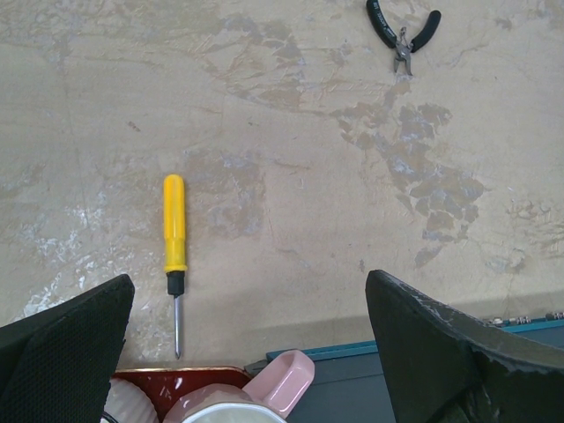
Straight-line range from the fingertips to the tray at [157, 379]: 18.5 centimetres.
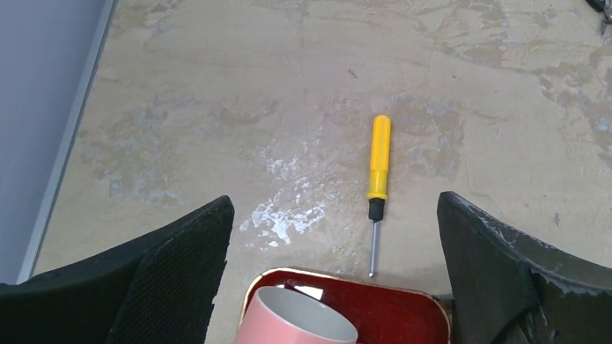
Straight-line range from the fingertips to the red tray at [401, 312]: 20.9 centimetres.
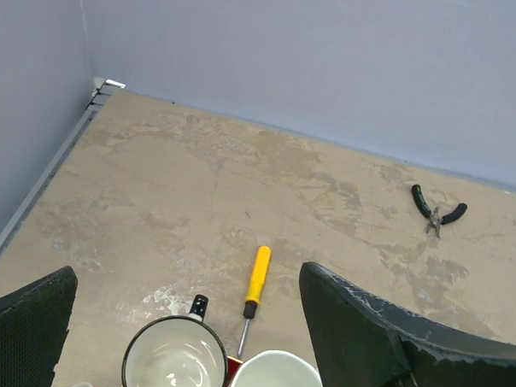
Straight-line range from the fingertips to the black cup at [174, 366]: 24.2 centimetres.
